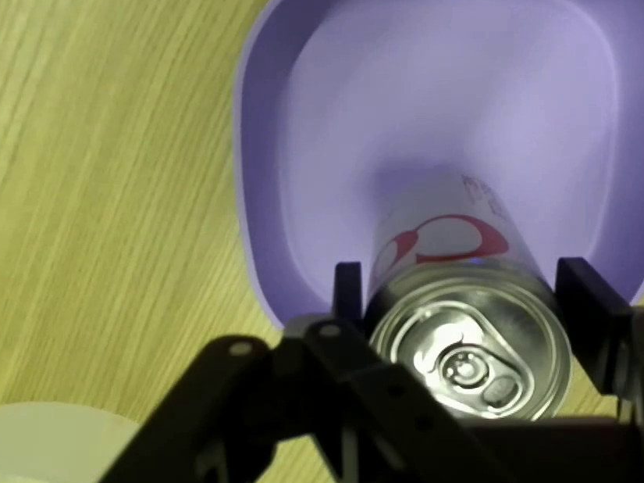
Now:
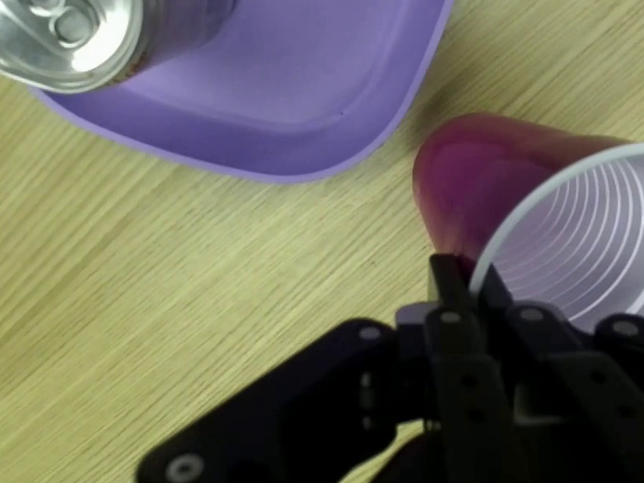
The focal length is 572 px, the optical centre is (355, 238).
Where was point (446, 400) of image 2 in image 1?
on the gripper
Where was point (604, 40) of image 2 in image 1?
out of view
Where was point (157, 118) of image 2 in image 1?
hidden
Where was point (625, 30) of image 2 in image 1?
out of view
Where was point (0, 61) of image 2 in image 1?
hidden
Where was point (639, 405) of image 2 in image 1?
on the gripper
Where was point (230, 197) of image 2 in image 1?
hidden
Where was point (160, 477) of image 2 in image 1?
on the gripper
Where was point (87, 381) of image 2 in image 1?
out of view
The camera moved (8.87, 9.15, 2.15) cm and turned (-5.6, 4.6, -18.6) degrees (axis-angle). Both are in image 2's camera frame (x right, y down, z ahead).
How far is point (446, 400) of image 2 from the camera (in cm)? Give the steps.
Same point in image 1: it moves with the camera, so can't triangulate
Depth by eye ≈ 9.4 cm
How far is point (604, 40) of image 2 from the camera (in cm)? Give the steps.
Same point in image 1: out of view, so can't triangulate
Depth by eye ≈ 25.7 cm
